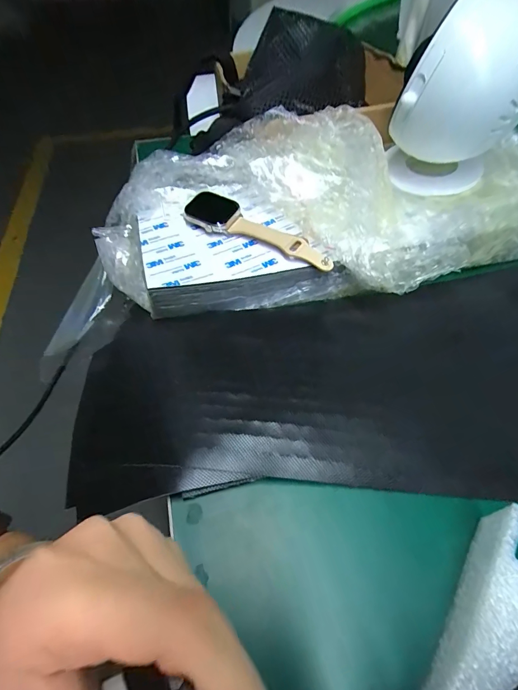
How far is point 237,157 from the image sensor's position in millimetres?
308

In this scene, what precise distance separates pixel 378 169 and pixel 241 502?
265 millimetres

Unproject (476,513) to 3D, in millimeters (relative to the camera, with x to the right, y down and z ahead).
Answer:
(120, 92, 201)

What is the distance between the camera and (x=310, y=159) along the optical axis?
0.301 metres

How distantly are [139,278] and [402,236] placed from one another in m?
0.211

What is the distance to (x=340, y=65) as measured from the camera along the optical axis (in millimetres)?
336

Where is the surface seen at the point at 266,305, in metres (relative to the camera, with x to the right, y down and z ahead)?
(0.006, -0.032, 0.293)

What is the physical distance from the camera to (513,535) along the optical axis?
6.45 inches

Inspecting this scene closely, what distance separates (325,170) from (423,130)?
0.077 meters

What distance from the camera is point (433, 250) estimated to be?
0.273 metres

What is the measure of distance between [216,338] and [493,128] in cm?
25.5

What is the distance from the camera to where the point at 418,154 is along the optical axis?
0.983ft

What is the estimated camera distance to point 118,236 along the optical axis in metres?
0.316

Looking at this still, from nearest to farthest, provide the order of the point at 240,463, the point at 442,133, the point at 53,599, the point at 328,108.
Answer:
the point at 53,599 → the point at 240,463 → the point at 442,133 → the point at 328,108

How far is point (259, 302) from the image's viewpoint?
293mm

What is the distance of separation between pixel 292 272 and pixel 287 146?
111mm

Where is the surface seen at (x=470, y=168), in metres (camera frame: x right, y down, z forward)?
(0.186, -0.156, 0.324)

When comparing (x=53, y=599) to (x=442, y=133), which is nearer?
(x=53, y=599)

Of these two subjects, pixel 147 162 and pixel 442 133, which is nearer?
pixel 442 133

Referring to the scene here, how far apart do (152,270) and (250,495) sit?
17.0cm

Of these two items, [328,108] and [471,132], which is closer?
[471,132]

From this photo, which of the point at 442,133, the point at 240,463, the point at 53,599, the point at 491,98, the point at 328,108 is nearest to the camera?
the point at 53,599

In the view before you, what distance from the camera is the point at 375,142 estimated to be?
0.297 m
